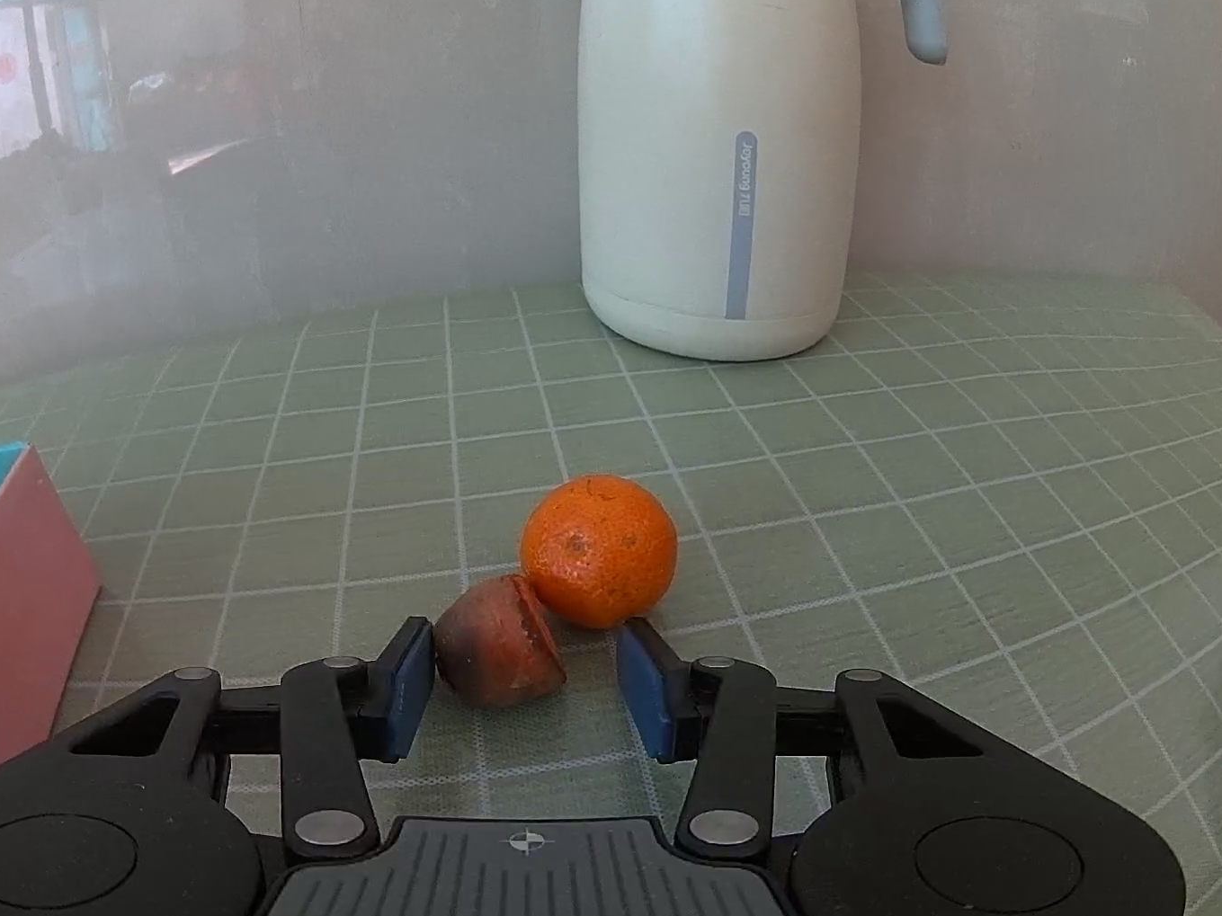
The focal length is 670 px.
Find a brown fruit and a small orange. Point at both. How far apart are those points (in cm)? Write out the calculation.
Brown fruit: at (495, 644), depth: about 14.2 cm
Small orange: at (600, 542), depth: about 15.5 cm
Offset in the image plane: about 3.2 cm
Depth offset = 15.5 - 14.2 = 1.3 cm
Distance = sqrt(offset in the image plane^2 + depth offset^2) = sqrt(3.2^2 + 1.3^2) = 3.5 cm
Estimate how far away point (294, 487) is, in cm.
23.5
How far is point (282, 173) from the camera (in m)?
0.333
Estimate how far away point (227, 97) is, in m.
0.303
